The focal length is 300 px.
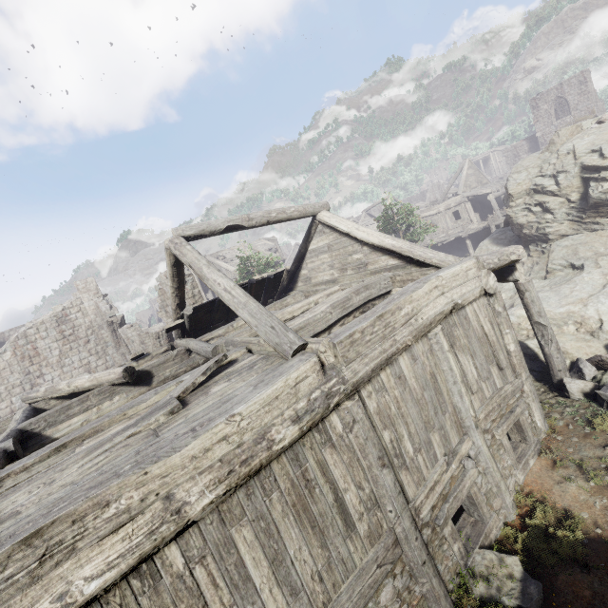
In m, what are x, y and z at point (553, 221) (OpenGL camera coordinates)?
(10.70, 3.53, -13.05)

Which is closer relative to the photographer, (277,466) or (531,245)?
(277,466)

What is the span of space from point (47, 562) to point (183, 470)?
1196 mm

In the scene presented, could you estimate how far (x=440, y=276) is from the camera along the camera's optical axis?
6.06 m

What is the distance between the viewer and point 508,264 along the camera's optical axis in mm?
7574

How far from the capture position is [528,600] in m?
4.79

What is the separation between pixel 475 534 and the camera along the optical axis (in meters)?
5.73

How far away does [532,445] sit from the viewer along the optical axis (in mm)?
7164

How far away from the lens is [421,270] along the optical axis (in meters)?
7.60

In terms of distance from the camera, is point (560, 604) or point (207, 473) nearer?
point (207, 473)

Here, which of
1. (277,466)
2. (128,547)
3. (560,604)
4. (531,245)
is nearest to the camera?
(128,547)

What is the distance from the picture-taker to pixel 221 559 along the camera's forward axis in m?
3.35

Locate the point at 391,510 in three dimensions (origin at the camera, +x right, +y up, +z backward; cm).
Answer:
(131, -308, -454)

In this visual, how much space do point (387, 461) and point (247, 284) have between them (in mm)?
8311

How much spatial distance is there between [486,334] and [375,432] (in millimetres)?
3737

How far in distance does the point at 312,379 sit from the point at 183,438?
5.68 ft

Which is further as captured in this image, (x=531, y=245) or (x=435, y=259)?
(x=531, y=245)

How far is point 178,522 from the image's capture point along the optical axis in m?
3.07

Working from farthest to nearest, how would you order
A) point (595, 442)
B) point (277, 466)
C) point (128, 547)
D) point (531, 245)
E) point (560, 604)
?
1. point (531, 245)
2. point (595, 442)
3. point (560, 604)
4. point (277, 466)
5. point (128, 547)

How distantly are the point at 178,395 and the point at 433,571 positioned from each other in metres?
4.89

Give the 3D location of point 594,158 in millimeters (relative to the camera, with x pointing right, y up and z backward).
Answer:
(11068, 5561, -11594)

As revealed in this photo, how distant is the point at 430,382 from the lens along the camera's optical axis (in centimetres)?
552

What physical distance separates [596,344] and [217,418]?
11.0 m
